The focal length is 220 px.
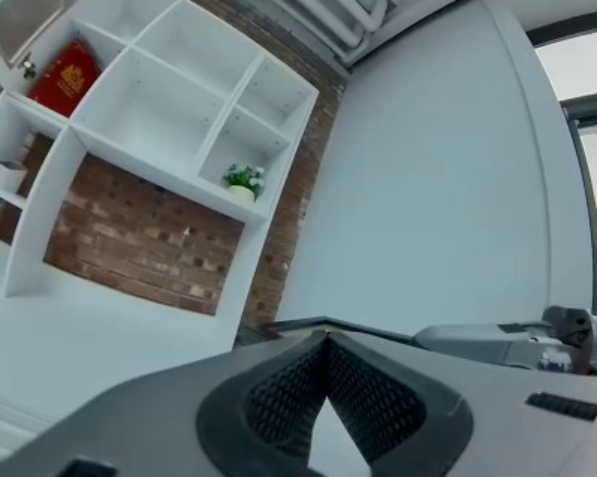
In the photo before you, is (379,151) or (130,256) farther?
(379,151)

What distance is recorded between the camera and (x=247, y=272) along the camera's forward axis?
2.693 feet

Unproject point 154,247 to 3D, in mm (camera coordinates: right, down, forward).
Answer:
(-608, 42, 889)

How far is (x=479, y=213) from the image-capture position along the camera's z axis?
53.8 centimetres

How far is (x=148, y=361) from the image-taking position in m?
0.614

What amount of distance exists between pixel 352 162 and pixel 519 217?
2.719ft

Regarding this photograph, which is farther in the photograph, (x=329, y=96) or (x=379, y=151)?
(x=329, y=96)

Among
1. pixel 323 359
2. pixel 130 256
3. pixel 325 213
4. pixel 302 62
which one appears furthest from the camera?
pixel 302 62

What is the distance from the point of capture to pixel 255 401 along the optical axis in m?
0.065

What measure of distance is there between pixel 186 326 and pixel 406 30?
89.28 inches

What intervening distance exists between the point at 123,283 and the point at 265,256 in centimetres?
65.9

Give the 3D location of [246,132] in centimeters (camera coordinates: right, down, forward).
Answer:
(-22.8, -44.6, 89.6)

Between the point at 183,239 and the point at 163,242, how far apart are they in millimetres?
83

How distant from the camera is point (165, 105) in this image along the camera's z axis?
2.701ft

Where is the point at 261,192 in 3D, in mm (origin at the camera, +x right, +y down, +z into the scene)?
(-159, -194, 938)

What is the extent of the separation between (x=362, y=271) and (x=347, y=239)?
175mm

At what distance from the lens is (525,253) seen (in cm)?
40.5

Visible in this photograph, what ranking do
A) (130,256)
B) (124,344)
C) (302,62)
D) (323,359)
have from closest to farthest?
(323,359) < (124,344) < (130,256) < (302,62)

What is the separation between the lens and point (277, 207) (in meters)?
1.209

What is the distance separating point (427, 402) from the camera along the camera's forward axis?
5.2 cm

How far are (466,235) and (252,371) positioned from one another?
697mm

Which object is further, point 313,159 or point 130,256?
point 313,159

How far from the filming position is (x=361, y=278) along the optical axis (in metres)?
0.825
